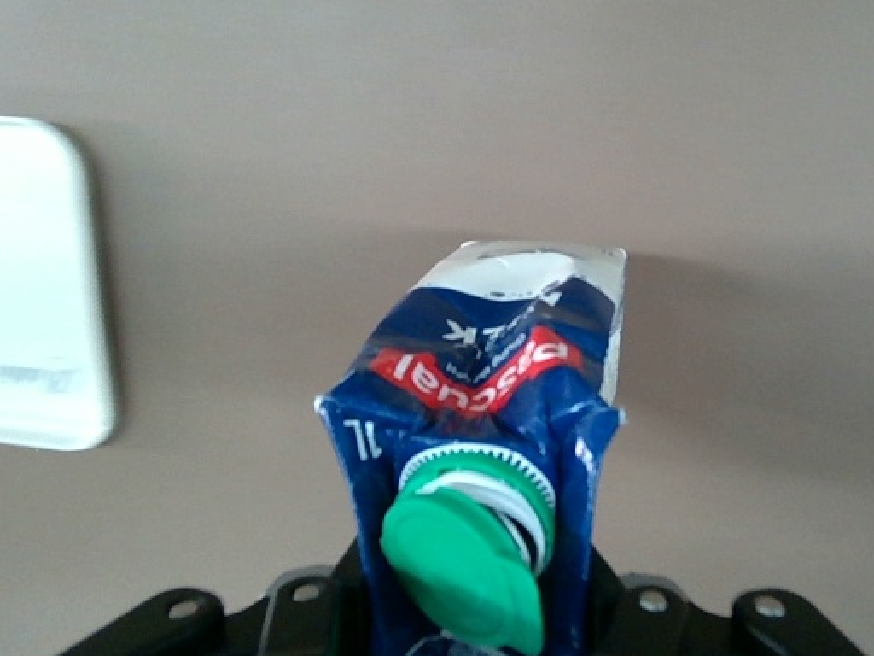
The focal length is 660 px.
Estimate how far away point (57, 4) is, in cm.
37.8
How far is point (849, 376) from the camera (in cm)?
36.8
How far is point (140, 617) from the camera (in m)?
0.108
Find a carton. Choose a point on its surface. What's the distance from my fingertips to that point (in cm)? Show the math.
Where the fingertips would meet: pixel (481, 542), depth ≈ 16.4 cm
Carton: pixel (487, 385), depth ≈ 12.8 cm
Forward = object depth - fingertip depth = 12.8 - 16.4 = -3.6 cm
Right of the fingertips ≈ 0.4 cm
Down from the fingertips ≈ -4.4 cm
Total distance = sqrt(forward^2 + right^2 + down^2) = sqrt((-3.6)^2 + 0.4^2 + (-4.4)^2) = 5.7 cm
